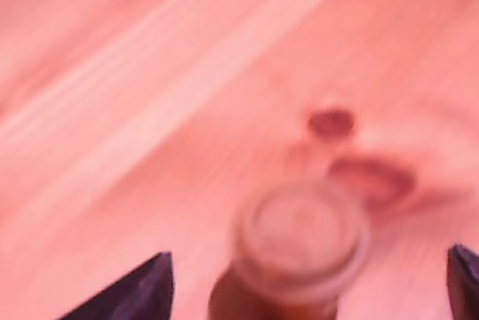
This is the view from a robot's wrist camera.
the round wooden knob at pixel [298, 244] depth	143 mm
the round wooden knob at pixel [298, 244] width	28 mm
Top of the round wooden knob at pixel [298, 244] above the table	33 mm
